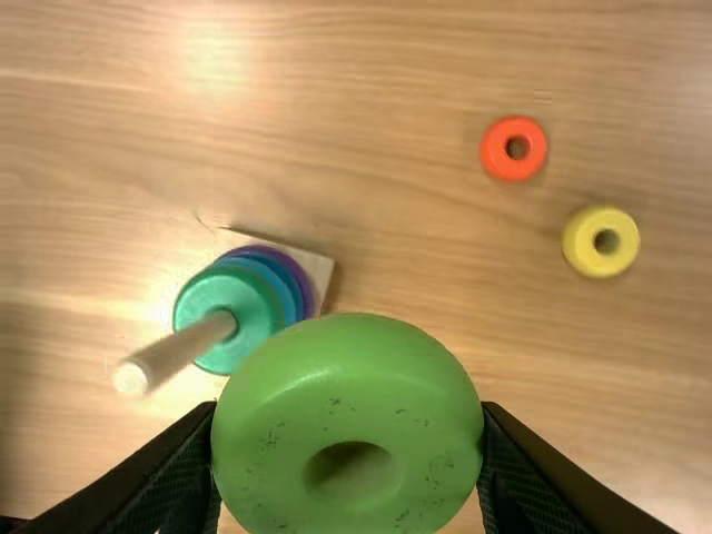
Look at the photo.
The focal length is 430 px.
(1) Depth to point (339, 361), please.
[a] 74 mm
[b] 34 mm
Solution: a
(2) Find the distance between point (194, 345) and point (339, 361).
[a] 113 mm
[b] 57 mm
[c] 29 mm
Solution: a
(3) How far from the camera would you say point (419, 197) is?
[a] 204 mm
[b] 308 mm
Solution: b
(4) distance from point (495, 246) to point (485, 302)?
[a] 19 mm
[b] 4 mm
[c] 41 mm
[d] 9 mm
Solution: c
(5) Give me the direct distance from point (419, 197) to point (506, 52).
[a] 238 mm
[b] 57 mm
[c] 116 mm
[d] 28 mm
Solution: c
